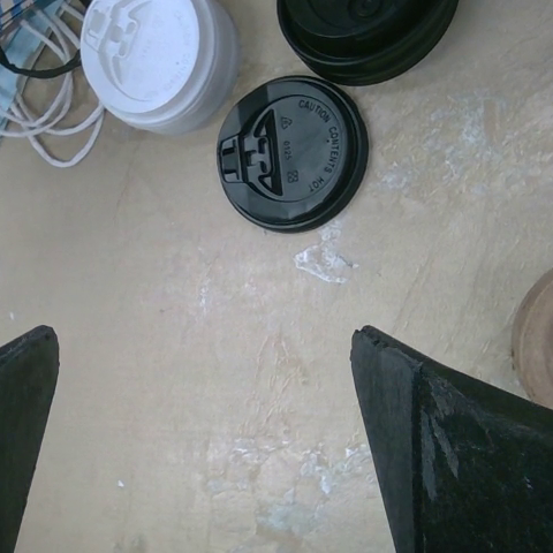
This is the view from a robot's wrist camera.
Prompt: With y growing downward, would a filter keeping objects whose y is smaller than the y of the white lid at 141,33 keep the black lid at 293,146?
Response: no

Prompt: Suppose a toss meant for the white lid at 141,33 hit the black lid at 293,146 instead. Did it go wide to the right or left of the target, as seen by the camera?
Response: right

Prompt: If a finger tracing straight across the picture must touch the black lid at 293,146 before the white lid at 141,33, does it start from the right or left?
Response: right

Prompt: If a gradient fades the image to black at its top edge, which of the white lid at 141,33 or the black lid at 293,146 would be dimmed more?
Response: the white lid

